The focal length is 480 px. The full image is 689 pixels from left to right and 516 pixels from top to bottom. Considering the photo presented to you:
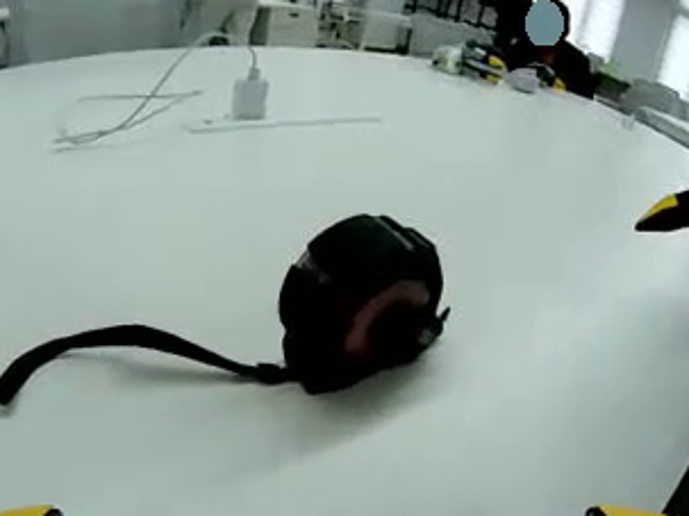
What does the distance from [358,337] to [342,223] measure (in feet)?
0.183

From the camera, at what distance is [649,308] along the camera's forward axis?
39.4cm

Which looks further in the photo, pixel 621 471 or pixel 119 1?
pixel 119 1

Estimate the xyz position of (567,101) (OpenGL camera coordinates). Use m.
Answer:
(0.759, 0.548, -1.464)

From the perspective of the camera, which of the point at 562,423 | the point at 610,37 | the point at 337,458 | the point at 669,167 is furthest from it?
the point at 610,37

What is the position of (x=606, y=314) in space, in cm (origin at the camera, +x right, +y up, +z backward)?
(22.4, -4.5, -36.7)

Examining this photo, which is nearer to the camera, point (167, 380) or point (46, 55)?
point (167, 380)

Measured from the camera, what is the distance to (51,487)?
0.167 m

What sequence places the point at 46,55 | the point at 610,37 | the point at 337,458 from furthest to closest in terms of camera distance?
the point at 610,37 → the point at 46,55 → the point at 337,458

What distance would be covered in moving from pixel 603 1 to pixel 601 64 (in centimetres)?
91.2

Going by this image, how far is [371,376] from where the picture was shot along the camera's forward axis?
0.871 feet

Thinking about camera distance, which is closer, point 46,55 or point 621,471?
point 621,471

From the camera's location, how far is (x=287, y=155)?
1.723 ft

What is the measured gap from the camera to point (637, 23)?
4146 millimetres

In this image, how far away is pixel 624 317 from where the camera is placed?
1.217 ft

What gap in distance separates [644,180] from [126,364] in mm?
941

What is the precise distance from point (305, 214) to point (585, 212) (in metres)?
0.376

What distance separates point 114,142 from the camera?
1.611ft

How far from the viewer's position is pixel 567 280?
0.404 meters

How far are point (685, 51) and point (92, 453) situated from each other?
18.658ft

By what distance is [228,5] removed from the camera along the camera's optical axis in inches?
99.45

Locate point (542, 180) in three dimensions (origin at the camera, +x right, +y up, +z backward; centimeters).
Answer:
(27.6, 11.2, -63.0)

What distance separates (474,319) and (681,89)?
5.372 metres
